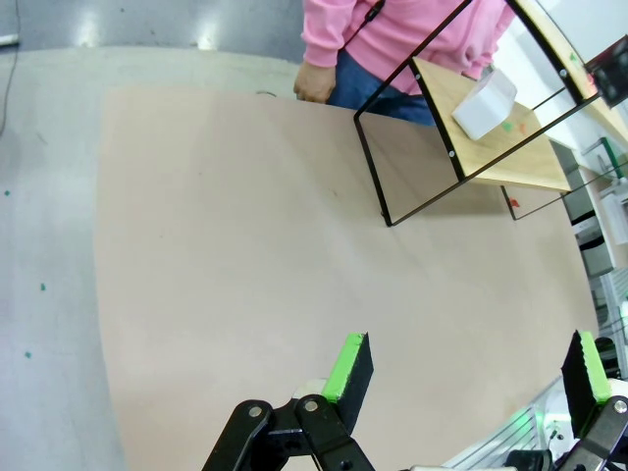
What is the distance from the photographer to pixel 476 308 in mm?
597

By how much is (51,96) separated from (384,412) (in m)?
1.439

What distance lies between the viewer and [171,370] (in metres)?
0.340

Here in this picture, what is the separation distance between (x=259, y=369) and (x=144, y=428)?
0.500 feet

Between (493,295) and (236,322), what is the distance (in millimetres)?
487

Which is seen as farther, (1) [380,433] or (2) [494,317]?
(2) [494,317]

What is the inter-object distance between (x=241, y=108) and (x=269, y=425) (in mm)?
507

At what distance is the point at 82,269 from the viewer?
898 mm

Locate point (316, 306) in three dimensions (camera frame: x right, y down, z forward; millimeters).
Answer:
(-6, 70, 463)

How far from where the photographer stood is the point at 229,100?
0.500 metres

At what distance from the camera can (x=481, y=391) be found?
1.782 feet

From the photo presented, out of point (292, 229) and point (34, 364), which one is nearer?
point (292, 229)

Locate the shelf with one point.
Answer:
(520, 162)

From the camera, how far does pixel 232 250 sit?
0.432m

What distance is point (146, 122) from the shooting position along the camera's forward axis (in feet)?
1.354

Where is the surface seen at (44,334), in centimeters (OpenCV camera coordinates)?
(-79.1, 23.0, 77.9)

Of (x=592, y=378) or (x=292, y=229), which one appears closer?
(x=592, y=378)

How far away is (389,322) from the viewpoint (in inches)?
20.00
